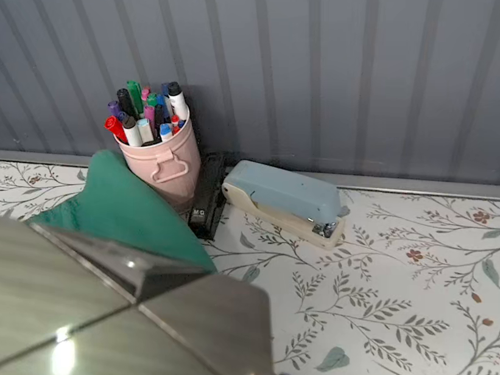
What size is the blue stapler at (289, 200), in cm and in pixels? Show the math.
True span ≈ 14.5 cm
Edge pixels: (228, 174), (341, 222)
Apparent span = √((341 − 228)² + (222 − 174)²) = 123 px
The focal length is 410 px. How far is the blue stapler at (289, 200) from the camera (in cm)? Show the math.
Depth = focal length × true span ÷ apparent span = 410 × 14.5 ÷ 123 = 48.3 cm
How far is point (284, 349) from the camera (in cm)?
39.6
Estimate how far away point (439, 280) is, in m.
0.42
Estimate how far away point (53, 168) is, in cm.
64.6
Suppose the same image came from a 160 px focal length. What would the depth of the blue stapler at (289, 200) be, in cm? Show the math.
Depth = focal length × true span ÷ apparent span = 160 × 14.5 ÷ 123 = 18.9 cm
